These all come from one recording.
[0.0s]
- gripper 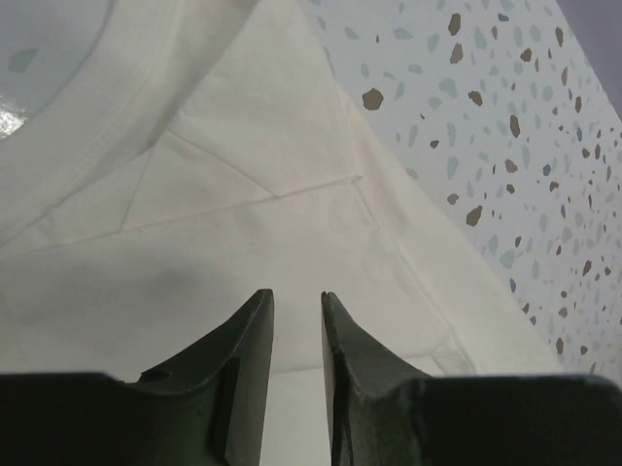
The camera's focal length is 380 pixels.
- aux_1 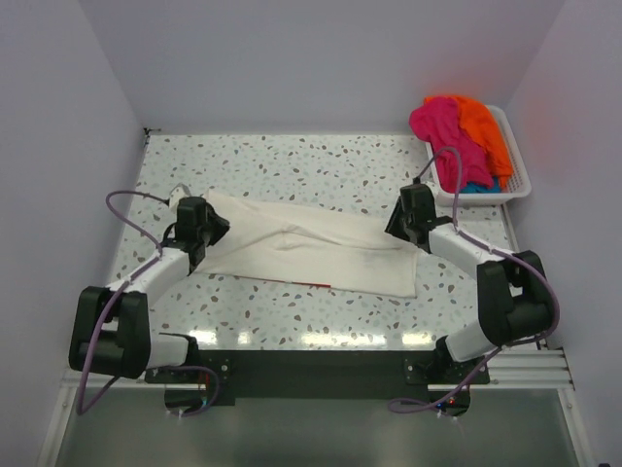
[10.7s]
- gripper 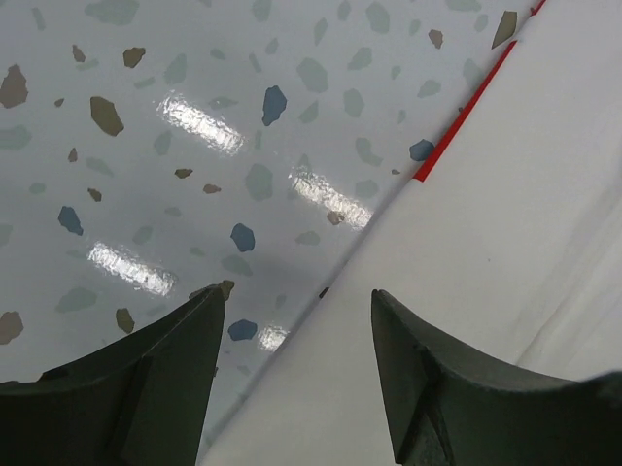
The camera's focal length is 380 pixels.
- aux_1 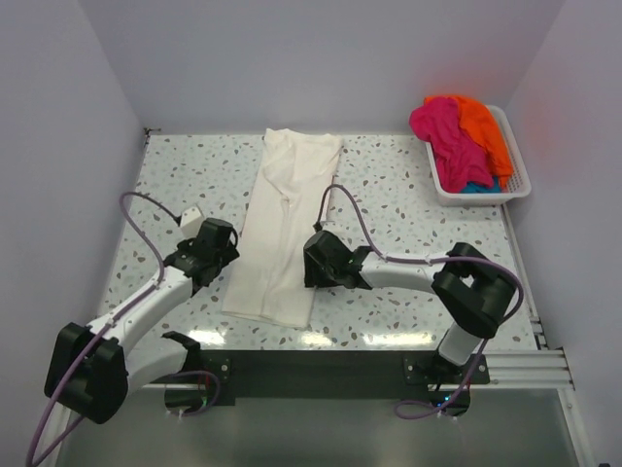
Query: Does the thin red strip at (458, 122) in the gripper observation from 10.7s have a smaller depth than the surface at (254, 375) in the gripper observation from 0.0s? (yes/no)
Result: no
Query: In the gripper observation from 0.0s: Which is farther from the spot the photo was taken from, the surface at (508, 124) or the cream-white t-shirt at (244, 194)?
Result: the surface at (508, 124)
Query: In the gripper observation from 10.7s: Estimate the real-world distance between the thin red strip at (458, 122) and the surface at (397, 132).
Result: 3.9 cm
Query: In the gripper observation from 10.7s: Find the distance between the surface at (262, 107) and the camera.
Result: 20.3 cm
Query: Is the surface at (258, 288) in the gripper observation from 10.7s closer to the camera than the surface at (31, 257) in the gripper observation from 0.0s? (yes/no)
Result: no
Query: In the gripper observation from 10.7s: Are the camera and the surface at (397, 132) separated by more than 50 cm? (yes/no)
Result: no
